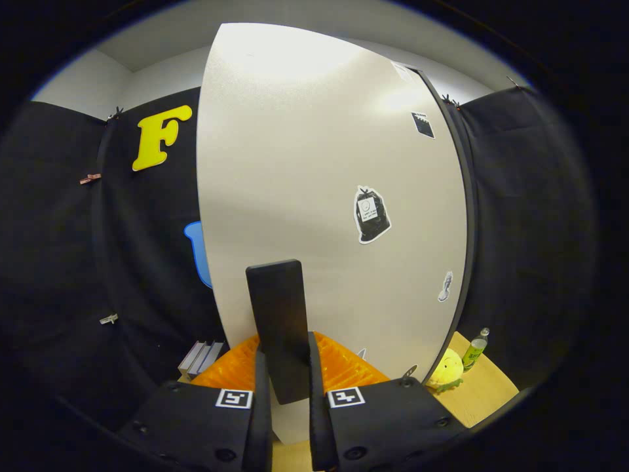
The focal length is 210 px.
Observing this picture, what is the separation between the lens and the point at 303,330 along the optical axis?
0.112 metres

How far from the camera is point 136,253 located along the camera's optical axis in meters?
0.582

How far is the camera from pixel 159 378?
45.4 cm

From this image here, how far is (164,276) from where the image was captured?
60.8cm

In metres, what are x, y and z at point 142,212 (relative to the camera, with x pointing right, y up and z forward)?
(-0.618, 0.110, 0.595)

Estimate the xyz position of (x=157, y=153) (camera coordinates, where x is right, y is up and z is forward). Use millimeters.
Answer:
(-565, 366, 581)

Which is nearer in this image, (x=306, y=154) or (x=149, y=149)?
(x=306, y=154)

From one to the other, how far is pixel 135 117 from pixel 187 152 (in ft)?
1.375

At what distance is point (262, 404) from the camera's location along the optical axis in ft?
0.190

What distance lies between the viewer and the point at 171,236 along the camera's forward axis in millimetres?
625

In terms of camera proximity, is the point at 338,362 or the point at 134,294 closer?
the point at 338,362

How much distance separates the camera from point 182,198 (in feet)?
2.041

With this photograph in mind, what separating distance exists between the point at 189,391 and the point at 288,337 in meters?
0.066

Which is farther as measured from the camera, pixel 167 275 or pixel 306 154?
pixel 167 275

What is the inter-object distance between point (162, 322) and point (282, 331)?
786 mm

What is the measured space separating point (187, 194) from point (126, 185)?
29.5 centimetres

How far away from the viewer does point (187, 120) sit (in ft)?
1.935
